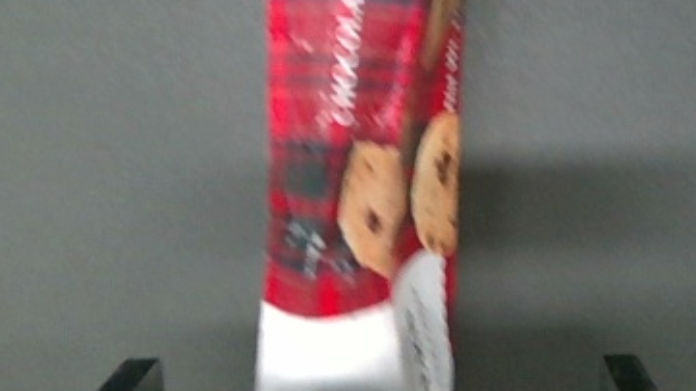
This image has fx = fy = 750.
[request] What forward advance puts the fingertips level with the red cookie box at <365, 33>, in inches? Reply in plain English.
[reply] To be level with the red cookie box at <365, 33>, the gripper must still advance 0.7 in.
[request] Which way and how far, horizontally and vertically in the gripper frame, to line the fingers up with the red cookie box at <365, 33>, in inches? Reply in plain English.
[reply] Aligning the claw with the red cookie box at <365, 33> in the gripper's frame takes 0.1 in left and 2.8 in up.
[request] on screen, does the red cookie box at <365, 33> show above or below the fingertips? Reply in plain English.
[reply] The red cookie box at <365, 33> appears above the fingertips in the camera image.
